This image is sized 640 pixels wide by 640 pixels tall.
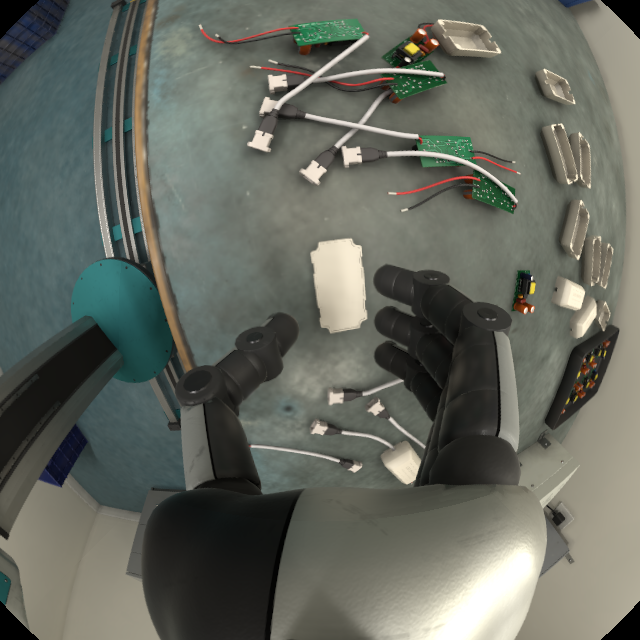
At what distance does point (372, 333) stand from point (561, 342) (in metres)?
0.321

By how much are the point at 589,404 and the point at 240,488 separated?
0.797 m

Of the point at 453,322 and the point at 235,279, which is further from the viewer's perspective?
the point at 235,279

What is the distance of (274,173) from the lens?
0.477 ft

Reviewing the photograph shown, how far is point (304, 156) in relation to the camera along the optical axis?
0.472 feet

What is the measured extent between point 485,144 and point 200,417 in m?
0.270

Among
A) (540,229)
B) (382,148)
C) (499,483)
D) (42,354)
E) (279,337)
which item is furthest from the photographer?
(42,354)

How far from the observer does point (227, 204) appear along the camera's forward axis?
0.148 meters

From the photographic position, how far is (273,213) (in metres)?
0.155

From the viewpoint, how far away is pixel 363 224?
6.55 inches

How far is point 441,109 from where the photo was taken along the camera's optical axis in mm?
138

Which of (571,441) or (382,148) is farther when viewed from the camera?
(571,441)

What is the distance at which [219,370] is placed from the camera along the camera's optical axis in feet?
0.314

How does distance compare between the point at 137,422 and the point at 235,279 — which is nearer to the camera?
the point at 235,279

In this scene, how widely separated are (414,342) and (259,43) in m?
0.226

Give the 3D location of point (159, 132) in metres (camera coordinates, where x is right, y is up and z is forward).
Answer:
(-0.111, 0.129, 0.119)

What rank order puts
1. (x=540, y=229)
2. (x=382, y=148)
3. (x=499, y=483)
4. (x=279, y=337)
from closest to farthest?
(x=499, y=483) < (x=279, y=337) < (x=382, y=148) < (x=540, y=229)

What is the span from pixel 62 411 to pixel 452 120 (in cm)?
85.1

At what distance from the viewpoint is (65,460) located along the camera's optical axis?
0.808 metres

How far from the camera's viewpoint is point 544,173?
0.166m

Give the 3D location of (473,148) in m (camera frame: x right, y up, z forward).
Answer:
(0.128, 0.143, 0.153)

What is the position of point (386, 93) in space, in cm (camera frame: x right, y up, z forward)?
(4.7, 16.1, 12.8)

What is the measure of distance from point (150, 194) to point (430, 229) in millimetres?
205
